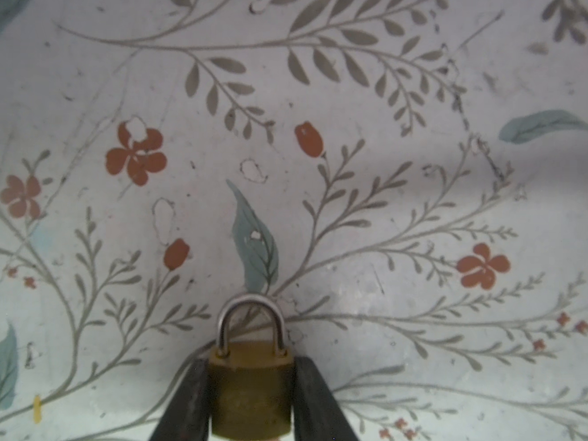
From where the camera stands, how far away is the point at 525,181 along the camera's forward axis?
0.305ft

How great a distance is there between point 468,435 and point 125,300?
4.75 inches

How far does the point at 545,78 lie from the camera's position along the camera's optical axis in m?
0.086

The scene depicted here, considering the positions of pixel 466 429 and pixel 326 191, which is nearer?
pixel 326 191

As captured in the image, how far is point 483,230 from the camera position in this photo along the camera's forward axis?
0.095 metres

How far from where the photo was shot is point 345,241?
0.298 ft

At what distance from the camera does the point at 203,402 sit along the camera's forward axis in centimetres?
7.7

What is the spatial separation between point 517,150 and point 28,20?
0.134 meters

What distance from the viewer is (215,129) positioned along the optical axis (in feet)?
0.257

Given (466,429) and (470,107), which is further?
(466,429)

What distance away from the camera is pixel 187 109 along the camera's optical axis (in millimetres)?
76

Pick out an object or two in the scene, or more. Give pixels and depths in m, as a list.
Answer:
- floral mat (405, 171): 0.088 m

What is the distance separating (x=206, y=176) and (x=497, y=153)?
0.264 feet

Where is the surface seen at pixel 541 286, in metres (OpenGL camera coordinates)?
(0.072, -0.018, -0.102)

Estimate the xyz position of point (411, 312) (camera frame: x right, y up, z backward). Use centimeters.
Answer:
(3.5, -2.6, -9.9)

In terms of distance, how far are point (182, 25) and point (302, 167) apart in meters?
0.047

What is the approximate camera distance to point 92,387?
9.3 cm
